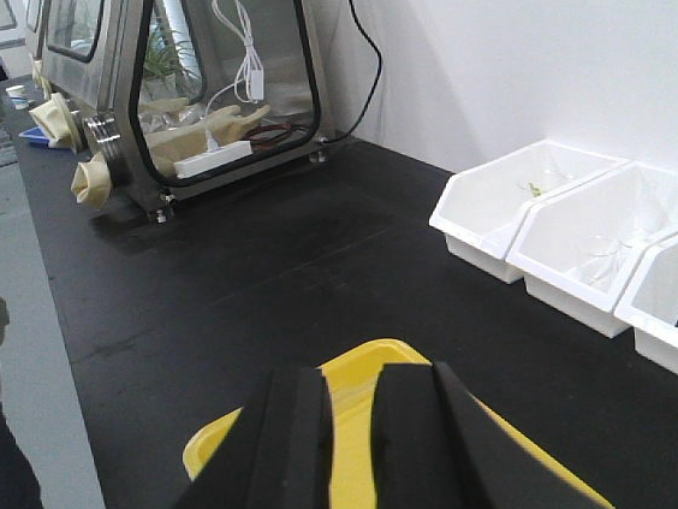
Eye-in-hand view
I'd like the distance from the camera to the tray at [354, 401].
around 0.654 meters
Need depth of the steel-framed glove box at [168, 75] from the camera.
around 1.193 meters
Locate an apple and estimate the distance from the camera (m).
no apple in view
